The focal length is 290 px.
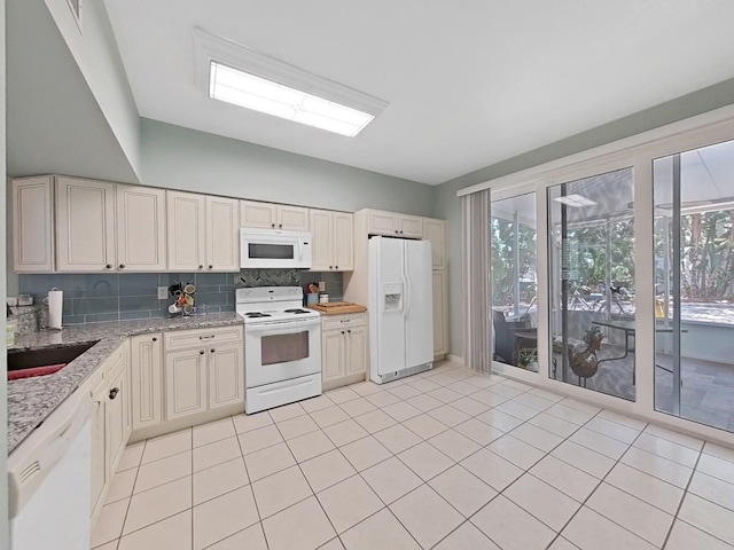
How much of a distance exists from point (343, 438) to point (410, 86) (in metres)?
2.73

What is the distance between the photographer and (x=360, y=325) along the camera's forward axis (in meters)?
3.47

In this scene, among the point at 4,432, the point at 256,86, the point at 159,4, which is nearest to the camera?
the point at 4,432

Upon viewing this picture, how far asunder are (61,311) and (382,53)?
3.01 m

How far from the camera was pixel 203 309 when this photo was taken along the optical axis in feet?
9.77

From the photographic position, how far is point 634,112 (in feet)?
8.30

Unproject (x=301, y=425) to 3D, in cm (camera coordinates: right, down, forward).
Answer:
(-57, 129, 252)

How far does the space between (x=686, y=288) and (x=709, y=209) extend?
63 cm

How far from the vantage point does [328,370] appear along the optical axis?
10.6 ft

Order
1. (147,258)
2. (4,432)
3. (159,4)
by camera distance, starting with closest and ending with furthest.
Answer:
(4,432) → (159,4) → (147,258)

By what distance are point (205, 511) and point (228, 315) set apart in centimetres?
165

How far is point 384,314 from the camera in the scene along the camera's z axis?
3441mm

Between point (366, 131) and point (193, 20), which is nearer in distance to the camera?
point (193, 20)

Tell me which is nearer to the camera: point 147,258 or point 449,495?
point 449,495

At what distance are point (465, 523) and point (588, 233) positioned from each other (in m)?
2.81

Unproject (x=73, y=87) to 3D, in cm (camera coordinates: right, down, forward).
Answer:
(-123, -79, 123)

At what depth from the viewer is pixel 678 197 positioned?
7.89 feet

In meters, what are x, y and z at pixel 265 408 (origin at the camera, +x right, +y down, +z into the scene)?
(-0.96, 1.26, 2.76)

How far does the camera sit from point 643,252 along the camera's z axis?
252 cm

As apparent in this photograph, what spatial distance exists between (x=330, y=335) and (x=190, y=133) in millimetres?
2420

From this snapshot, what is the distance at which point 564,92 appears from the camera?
88.2 inches

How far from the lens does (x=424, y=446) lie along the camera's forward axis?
7.26 feet

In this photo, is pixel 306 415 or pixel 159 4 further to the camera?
pixel 306 415
